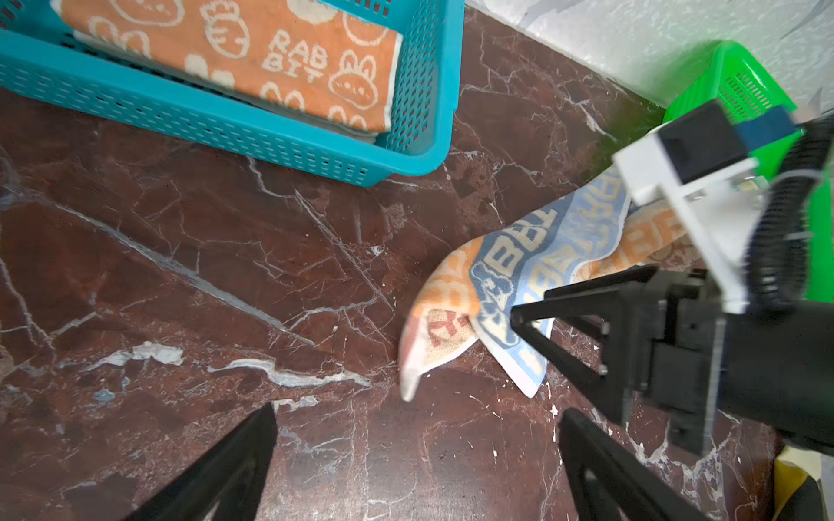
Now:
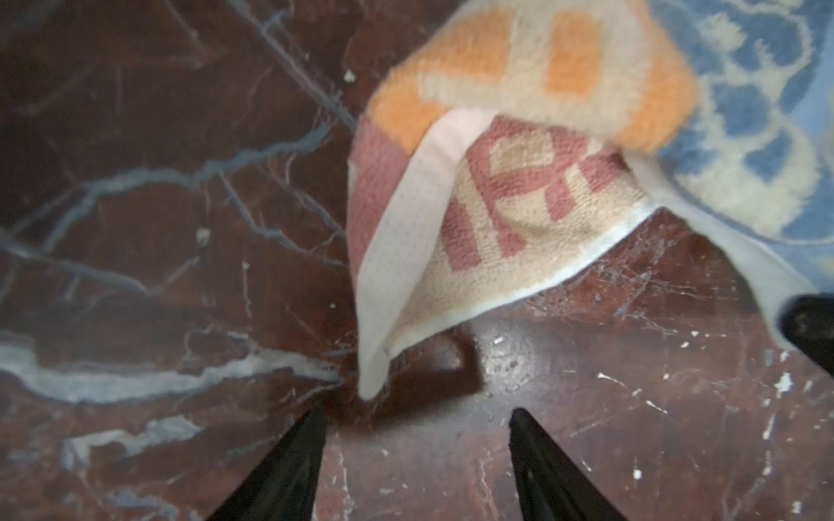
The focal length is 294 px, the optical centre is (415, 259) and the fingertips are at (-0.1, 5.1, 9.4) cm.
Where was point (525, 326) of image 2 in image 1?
[439, 371]
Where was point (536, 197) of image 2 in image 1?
[443, 328]
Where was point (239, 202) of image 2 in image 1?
[348, 318]
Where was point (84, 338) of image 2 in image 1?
[291, 360]
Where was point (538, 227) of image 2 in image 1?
[445, 338]
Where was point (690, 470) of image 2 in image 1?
[521, 455]
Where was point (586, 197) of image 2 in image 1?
[459, 328]
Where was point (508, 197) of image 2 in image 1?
[434, 328]
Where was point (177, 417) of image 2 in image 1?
[311, 396]
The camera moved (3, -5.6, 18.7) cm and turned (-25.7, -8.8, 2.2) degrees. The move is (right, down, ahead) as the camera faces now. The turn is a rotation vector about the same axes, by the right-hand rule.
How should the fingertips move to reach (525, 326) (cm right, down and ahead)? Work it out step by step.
In image 1: (439, 371)
Lens distortion: small, but non-square pixels can throw off triangulation
Depth ~ 10.7 cm
Right of the camera = (x - centre x) * depth / focal length = (525 - 415) * 10.7 / 294 = 4.0 cm
Down from the camera = (y - centre y) * depth / focal length = (326 - 259) * 10.7 / 294 = 2.4 cm
Offset = (right, down, depth) - fingertips = (4.0, 2.4, 10.7) - (-0.1, 5.1, 9.4) = (4.1, -2.7, 1.3) cm
Would closing now pinch that exact spot? no
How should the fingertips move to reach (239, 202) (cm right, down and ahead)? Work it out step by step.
In image 1: (348, 318)
Lens distortion: small
Without the rotation = (348, 318) rotated by (25.7, 8.8, -2.2) degrees = (394, 185)
Disparity in x = 394 - 239 = 155 px
Pixels from centre = 394 - 415 = -21 px
Depth = (focal length * move right - pixels from centre * move ahead) / disparity = (294 * 3 - (-21) * 18.7) / 155 = (882 - (-392.7)) / 155 = 1274.7 / 155 = 8.2 cm
Right of the camera = (x - centre x) * depth / focal length = (239 - 415) * 8.2 / 294 = -4.9 cm
Down from the camera = (y - centre y) * depth / focal length = (202 - 259) * 8.2 / 294 = -1.6 cm
Offset = (right, down, depth) - fingertips = (-4.9, -1.6, 8.2) - (-0.1, 5.1, 9.4) = (-4.8, -6.7, -1.2) cm
Would closing now pinch that exact spot? no
